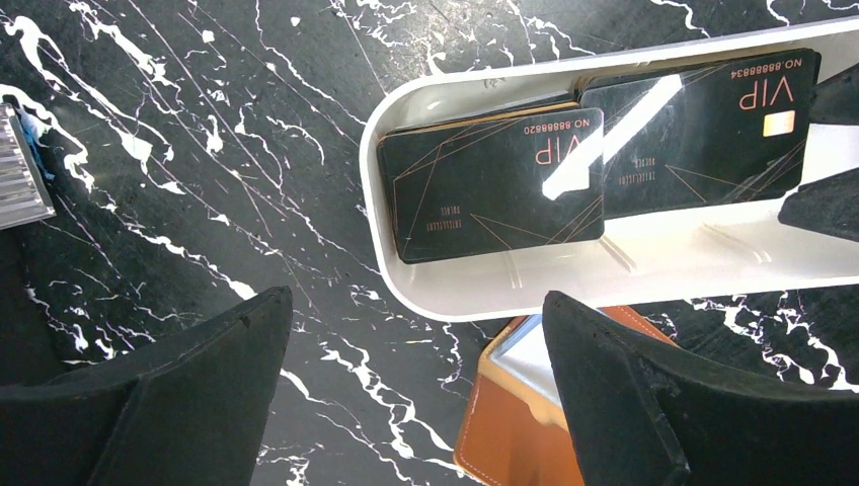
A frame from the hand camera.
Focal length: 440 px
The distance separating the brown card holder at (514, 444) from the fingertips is 6.3 in.
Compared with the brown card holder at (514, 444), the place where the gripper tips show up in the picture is higher.
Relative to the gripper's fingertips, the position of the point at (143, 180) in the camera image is higher.
